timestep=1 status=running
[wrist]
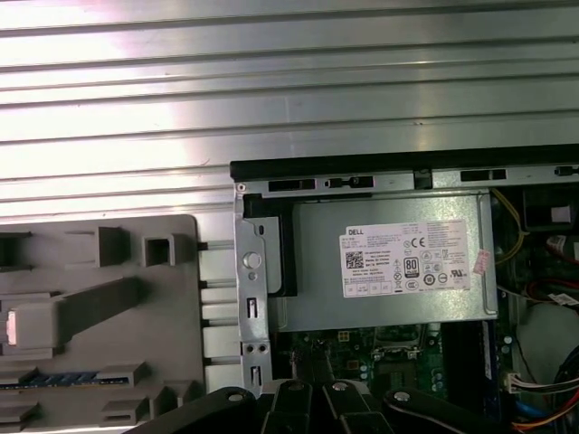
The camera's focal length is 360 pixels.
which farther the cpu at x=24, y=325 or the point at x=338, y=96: The point at x=338, y=96.
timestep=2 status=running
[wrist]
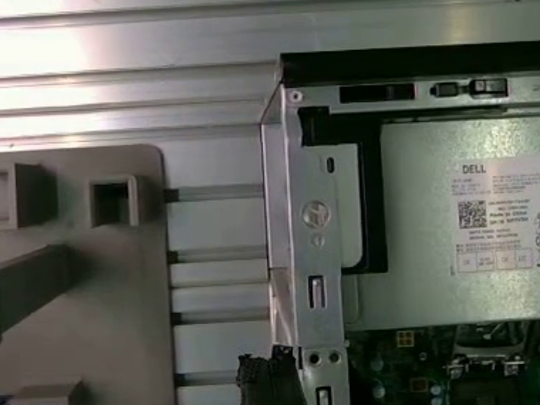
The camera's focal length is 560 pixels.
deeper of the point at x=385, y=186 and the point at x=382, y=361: The point at x=382, y=361.
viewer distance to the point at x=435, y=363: 358 millimetres.
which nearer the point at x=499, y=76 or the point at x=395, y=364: The point at x=499, y=76.
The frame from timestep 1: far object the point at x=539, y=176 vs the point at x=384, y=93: The point at x=384, y=93.
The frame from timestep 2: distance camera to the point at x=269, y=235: 362 millimetres.
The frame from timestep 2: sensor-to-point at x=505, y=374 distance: 362 millimetres.
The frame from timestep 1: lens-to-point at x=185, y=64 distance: 380 millimetres.
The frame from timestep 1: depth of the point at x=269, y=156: 377 millimetres.
